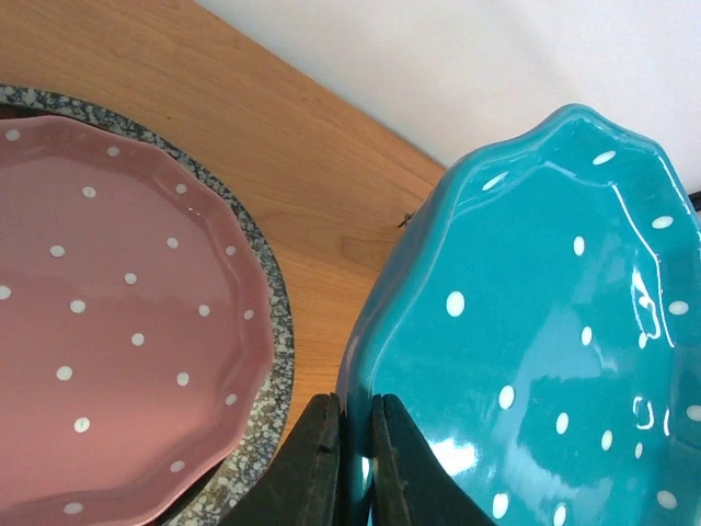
point 144,20 depth estimate ... 33.8 cm
point 133,112 depth estimate ... 30.5 cm
point 71,302 depth estimate ... 20.5 cm
point 642,31 depth estimate ... 46.0 cm
point 684,145 depth estimate ... 65.7 cm
point 92,34 depth estimate ... 30.1 cm
